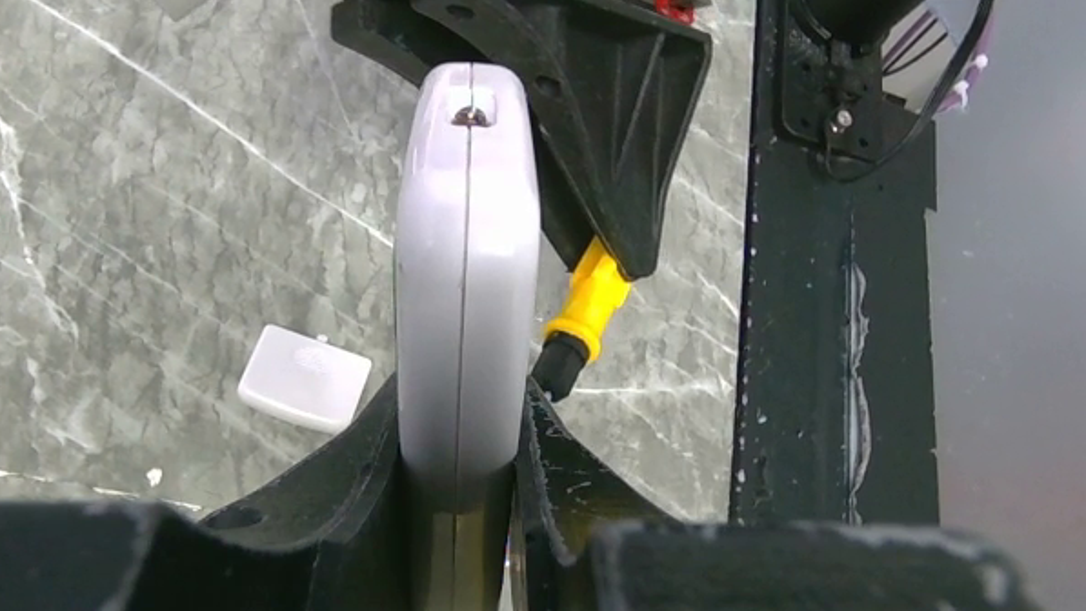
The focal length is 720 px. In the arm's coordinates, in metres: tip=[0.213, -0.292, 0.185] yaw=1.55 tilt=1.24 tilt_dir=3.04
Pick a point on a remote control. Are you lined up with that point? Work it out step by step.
Remote control: pixel (462, 284)
Going straight down, the gripper lands at: (392, 477)
Offset right in the image ≈ -0.017 m, ignoring height (the point only appears right of the landing spot because of the viewpoint)
Offset up in the image ≈ -0.005 m, ignoring height (the point only appears above the landing spot because of the viewpoint)
Image right, in the arm's axes = (cos(yaw), sin(yaw)) = (cos(1.55), sin(1.55)) = (0.021, 1.000)
Image up, in the arm's axes = (-sin(yaw), cos(yaw)) = (-1.000, 0.021)
Move = offset right * image right + offset up * image up = -0.017 * (0.021, 1.000) + (-0.005) * (-1.000, 0.021) = (0.005, -0.017) m
Goal = tip + move = (0.213, -0.292) + (0.005, -0.017) = (0.218, -0.309) m
Distance to move = sqrt(0.005^2 + (-0.017)^2) = 0.018 m
Lined up (within 0.02 m)? 0.018 < 0.02, so yes
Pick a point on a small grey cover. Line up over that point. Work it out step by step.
Small grey cover: pixel (304, 375)
Going straight down, the gripper lands at: (392, 477)
Offset right in the image ≈ -0.041 m
Offset up in the image ≈ 0.040 m
Image right, in the arm's axes = (cos(yaw), sin(yaw)) = (cos(1.55), sin(1.55)) = (0.021, 1.000)
Image up, in the arm's axes = (-sin(yaw), cos(yaw)) = (-1.000, 0.021)
Move = offset right * image right + offset up * image up = -0.041 * (0.021, 1.000) + 0.040 * (-1.000, 0.021) = (-0.041, -0.040) m
Goal = tip + move = (0.213, -0.292) + (-0.041, -0.040) = (0.172, -0.332) m
Distance to move = sqrt((-0.041)^2 + (-0.040)^2) = 0.057 m
Lined up before the move (within 0.02 m)? 0.057 >= 0.02, so no
